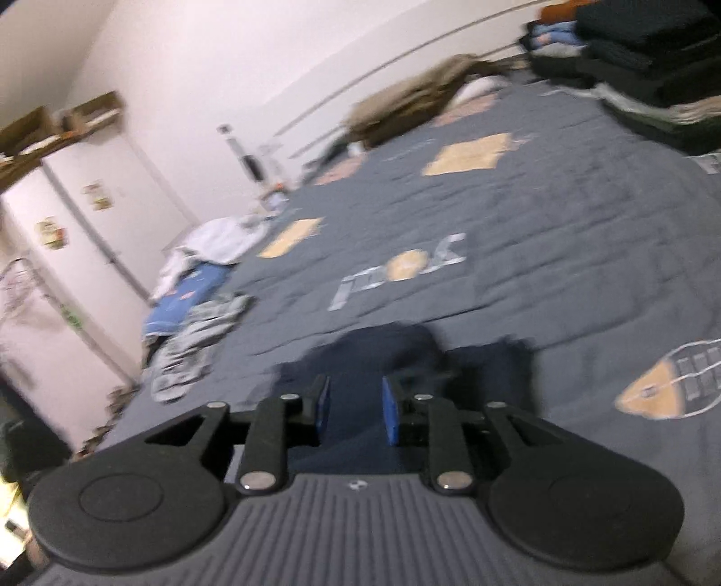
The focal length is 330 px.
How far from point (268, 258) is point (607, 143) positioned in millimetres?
852

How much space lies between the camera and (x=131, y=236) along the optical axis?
6.390 ft

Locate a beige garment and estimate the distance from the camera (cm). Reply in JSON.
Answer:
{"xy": [405, 103], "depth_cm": 115.8}

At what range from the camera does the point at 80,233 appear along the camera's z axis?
1.610m

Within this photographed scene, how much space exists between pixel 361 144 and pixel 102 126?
213.7cm

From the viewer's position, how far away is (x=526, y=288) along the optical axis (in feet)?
0.991

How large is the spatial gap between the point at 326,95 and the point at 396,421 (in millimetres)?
1815

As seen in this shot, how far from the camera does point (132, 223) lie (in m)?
1.963

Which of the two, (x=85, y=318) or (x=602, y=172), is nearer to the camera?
(x=602, y=172)

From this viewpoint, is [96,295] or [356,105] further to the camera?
[96,295]

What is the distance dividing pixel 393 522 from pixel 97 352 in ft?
8.563

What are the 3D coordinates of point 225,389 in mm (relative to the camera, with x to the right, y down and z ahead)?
(-208, 138, 494)

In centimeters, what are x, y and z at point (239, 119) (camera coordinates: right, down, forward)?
(-72.3, -113.8, 176.4)

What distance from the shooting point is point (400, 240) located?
0.536m

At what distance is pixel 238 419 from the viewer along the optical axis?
8.8 centimetres

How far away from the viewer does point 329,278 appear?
0.577m

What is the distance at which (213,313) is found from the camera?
70.9 cm

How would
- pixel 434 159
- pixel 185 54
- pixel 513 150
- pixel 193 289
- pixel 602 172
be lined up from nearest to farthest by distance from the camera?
pixel 602 172, pixel 513 150, pixel 434 159, pixel 193 289, pixel 185 54
